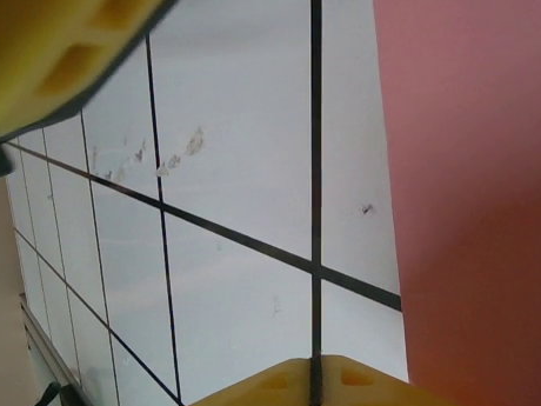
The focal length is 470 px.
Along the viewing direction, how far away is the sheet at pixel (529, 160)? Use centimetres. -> 7.7 centimetres
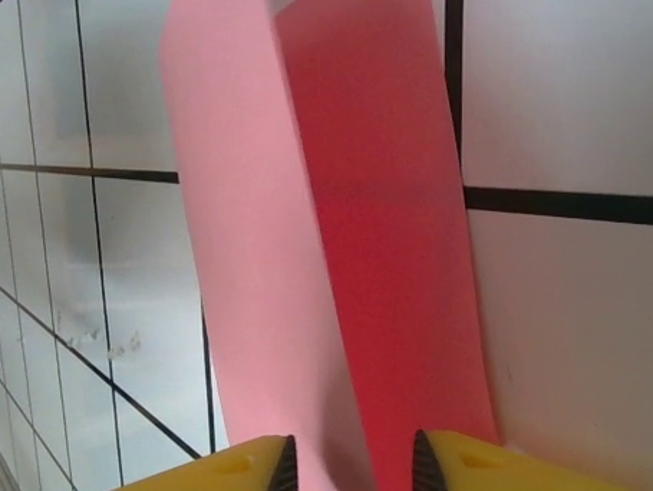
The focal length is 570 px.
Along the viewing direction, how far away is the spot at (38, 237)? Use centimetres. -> 34.6 centimetres
